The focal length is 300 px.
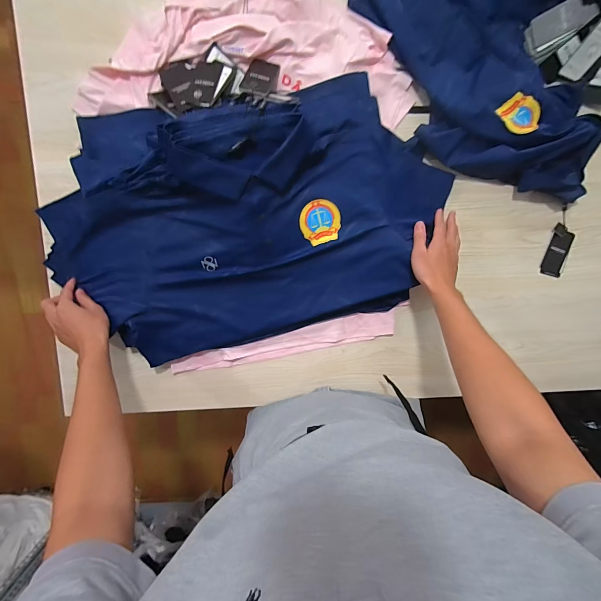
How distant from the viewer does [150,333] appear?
0.54m

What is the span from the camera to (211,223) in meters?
0.51

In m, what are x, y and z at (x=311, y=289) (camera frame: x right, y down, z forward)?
(0.021, -0.020, 0.581)

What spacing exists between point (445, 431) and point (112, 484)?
57.8 centimetres

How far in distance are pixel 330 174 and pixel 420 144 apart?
0.21 metres

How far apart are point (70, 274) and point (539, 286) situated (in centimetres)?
95.4

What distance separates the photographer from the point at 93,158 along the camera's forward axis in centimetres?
54.7

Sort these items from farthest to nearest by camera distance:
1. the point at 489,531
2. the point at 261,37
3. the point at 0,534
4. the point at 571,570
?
the point at 0,534, the point at 261,37, the point at 489,531, the point at 571,570

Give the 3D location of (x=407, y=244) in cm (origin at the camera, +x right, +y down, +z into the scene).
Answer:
(19.3, -10.1, 55.0)

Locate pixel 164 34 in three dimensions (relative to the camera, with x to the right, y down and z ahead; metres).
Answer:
(-0.231, -0.452, 0.518)

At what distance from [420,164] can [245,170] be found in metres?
0.34

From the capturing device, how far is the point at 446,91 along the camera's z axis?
0.56 meters

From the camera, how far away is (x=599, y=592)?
6.62 inches

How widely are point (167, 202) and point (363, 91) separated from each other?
1.330ft

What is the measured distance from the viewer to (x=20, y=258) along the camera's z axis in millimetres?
1258

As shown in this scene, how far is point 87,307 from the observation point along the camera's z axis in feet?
1.69

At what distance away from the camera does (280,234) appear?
53.1 cm

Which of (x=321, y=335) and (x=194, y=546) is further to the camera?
(x=321, y=335)

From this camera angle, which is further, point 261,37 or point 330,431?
point 261,37

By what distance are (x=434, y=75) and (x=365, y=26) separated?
15.4cm

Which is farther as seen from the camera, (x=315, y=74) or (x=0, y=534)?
(x=0, y=534)

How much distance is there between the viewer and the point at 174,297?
547 millimetres

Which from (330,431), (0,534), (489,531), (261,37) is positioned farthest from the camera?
(0,534)
